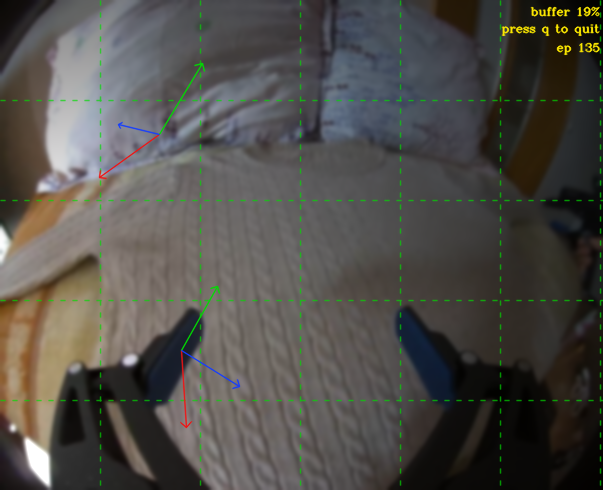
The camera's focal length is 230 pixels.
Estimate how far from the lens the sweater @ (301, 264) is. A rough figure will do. 7 inches
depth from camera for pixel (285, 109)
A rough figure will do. 12 inches
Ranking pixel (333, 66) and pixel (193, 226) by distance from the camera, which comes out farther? Pixel (333, 66)
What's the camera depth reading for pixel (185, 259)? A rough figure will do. 7 inches
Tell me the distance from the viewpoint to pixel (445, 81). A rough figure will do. 11 inches
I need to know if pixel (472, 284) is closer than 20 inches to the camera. Yes
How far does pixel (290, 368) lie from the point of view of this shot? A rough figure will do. 5 inches
